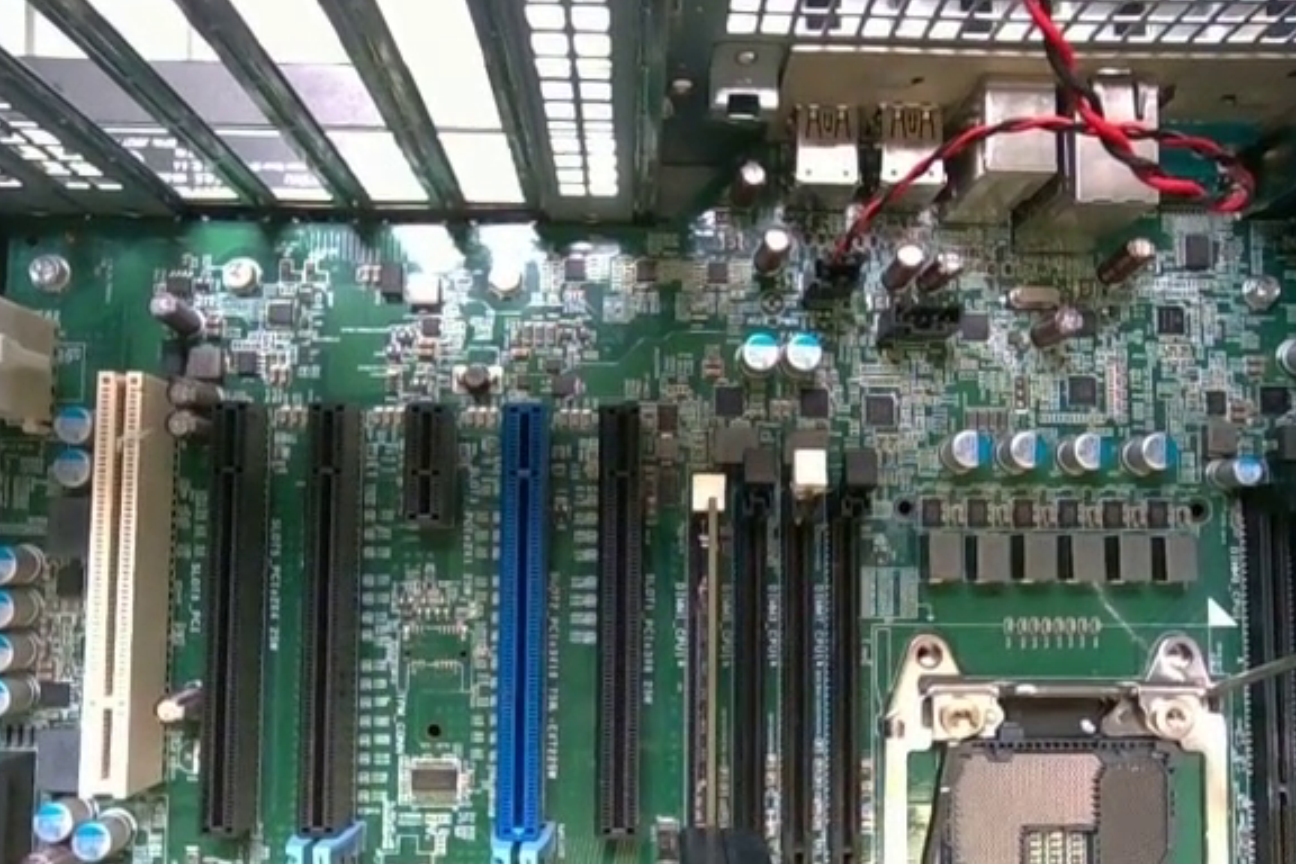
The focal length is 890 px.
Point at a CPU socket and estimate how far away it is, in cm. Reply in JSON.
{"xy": [1051, 835], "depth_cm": 19.2}
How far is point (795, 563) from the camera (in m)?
0.193
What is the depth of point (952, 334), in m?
0.193
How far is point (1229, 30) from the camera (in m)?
0.160
